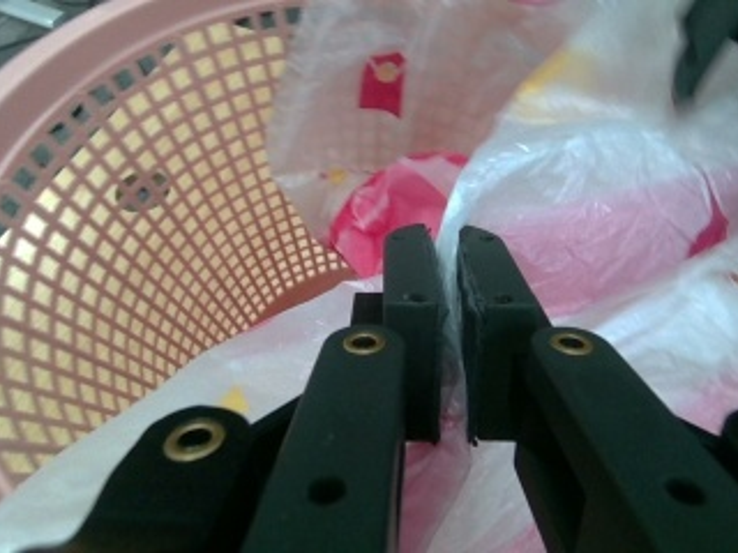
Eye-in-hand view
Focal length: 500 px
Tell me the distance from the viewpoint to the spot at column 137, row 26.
About 20.7 centimeters.
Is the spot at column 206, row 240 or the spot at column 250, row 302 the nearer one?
The spot at column 206, row 240 is closest.
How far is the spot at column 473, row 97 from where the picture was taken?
25.8 centimeters, roughly.
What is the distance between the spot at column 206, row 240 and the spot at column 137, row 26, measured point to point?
About 12.4 centimeters, straight-line.
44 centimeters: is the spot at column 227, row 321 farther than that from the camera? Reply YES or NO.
NO
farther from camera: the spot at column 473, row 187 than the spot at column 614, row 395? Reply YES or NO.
YES
